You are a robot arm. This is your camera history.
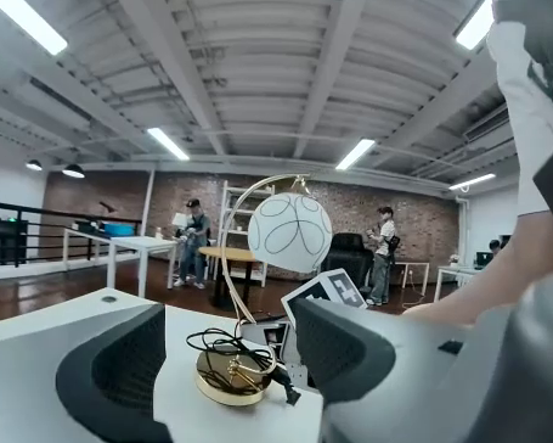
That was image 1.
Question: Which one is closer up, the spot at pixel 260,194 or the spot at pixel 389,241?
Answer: the spot at pixel 389,241

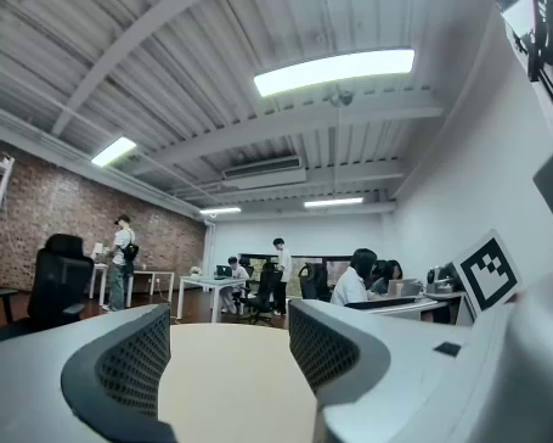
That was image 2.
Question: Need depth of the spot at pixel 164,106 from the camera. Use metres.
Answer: 1.83 meters

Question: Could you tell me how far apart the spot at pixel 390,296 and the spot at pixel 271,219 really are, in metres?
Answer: 4.08 meters

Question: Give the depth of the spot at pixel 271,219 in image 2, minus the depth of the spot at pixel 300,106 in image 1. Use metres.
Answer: 3.07 meters

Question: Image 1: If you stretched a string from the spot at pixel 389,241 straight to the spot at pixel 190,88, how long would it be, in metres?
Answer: 3.64 meters

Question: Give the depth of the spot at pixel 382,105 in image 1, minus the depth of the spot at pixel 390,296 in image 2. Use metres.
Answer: 0.50 meters

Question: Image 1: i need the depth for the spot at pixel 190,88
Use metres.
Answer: 1.60 meters

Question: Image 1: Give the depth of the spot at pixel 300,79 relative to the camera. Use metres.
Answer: 1.96 meters

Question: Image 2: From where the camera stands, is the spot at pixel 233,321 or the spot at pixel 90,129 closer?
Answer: the spot at pixel 90,129

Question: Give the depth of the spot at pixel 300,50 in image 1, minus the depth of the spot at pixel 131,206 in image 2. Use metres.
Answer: -1.83 meters

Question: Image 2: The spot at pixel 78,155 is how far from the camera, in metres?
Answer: 1.85 meters

